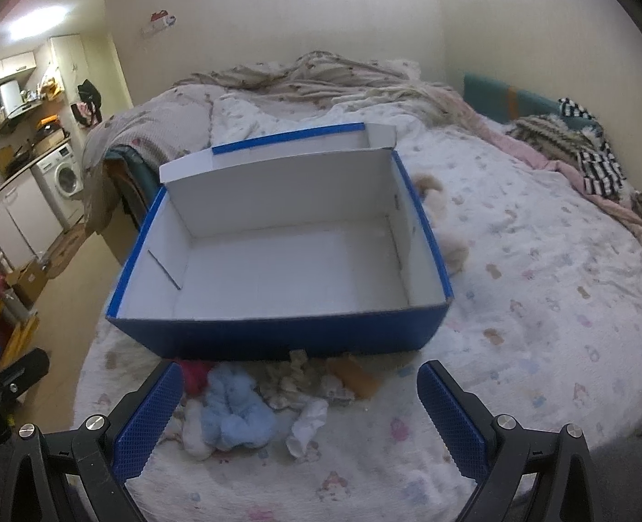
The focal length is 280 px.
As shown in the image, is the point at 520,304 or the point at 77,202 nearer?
the point at 520,304

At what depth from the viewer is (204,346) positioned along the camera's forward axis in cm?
26.7

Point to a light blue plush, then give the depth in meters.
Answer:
[235, 414], 0.225 meters

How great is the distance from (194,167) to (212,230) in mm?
151

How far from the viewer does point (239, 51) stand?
1289 mm

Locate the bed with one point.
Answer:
(533, 295)

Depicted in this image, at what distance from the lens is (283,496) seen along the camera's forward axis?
18.8cm

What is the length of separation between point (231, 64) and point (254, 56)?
14.3 centimetres

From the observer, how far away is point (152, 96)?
1.36 meters

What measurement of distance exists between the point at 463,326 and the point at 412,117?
0.90 m

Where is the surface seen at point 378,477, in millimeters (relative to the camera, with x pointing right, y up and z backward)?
(56, -193, -196)

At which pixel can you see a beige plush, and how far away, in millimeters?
(454,250), 355 millimeters

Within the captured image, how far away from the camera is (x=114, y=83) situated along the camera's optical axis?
240.5 centimetres

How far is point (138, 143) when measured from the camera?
54.7 centimetres

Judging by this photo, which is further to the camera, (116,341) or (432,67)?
(432,67)

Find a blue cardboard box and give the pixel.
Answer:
(267, 336)

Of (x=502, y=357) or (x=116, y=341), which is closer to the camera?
(x=502, y=357)

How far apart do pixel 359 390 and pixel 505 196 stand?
539 mm

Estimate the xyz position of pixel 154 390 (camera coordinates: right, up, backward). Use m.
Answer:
(-0.057, -0.044, -0.077)

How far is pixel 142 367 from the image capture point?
300mm

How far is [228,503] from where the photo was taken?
0.18 metres
